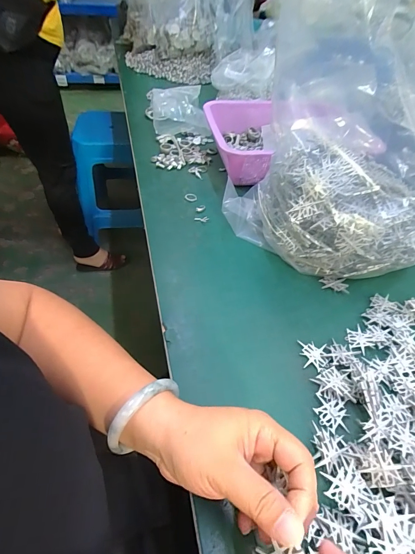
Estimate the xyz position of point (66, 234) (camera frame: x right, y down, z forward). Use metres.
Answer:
(-0.557, -0.167, 1.253)

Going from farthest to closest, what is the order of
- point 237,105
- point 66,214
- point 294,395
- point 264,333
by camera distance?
point 66,214
point 237,105
point 264,333
point 294,395

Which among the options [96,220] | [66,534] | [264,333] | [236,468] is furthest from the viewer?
[96,220]

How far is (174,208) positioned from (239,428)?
390 millimetres

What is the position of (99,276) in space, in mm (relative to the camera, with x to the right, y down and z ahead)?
(-466, -3, 1371)

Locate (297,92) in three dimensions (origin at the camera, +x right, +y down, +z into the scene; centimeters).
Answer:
(19.8, -40.6, 69.6)

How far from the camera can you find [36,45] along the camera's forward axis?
0.844 metres

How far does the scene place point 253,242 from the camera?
19.07 inches

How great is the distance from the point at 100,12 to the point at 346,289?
2.518 m

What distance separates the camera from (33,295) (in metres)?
0.309

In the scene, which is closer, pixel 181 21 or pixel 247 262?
pixel 247 262

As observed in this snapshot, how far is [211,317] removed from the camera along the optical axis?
385 millimetres

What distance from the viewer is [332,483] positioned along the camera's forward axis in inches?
10.48

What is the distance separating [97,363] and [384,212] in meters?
0.374

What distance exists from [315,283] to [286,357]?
131 millimetres

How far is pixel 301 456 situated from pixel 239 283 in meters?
0.243

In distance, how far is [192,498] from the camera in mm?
262

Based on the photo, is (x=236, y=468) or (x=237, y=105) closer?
(x=236, y=468)

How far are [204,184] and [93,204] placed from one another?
930 millimetres

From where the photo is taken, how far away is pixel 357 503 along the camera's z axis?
0.258 meters

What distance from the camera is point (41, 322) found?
29.1 centimetres

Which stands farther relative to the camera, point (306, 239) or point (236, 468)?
point (306, 239)

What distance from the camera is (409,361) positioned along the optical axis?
1.159 ft
